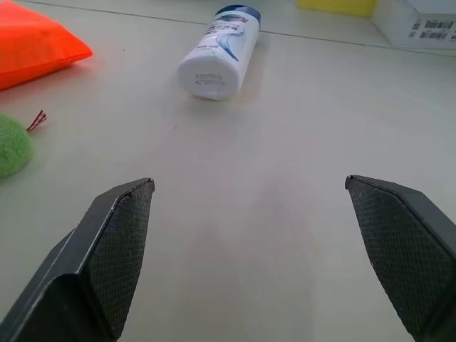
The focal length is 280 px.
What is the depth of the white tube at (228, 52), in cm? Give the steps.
Physical size ≈ 4.2 cm
Endpoints: (198, 42), (250, 60)
Size in pixels = sqrt((250 - 198)^2 + (60 - 42)^2) = 55 px
Depth = focal length * physical size / size in pixels = 280 * 4.2 / 55 = 21.4 cm
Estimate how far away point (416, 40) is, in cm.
28.9
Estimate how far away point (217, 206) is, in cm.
14.0
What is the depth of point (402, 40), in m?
0.290
